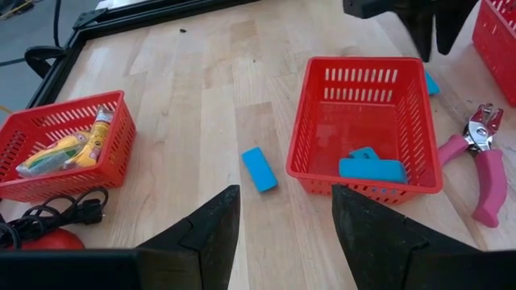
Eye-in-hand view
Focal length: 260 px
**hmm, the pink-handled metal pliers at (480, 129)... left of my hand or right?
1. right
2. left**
1. right

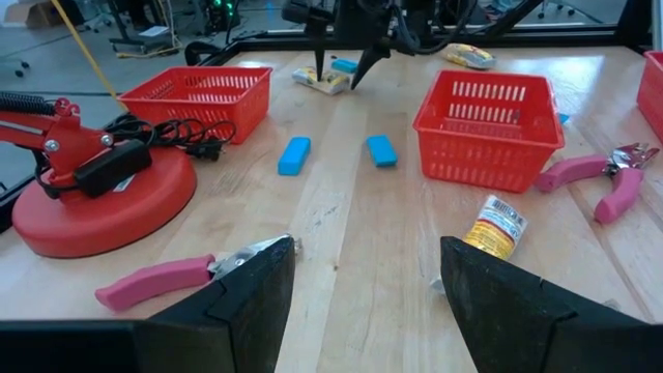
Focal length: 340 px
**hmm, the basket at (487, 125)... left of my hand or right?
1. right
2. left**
1. right

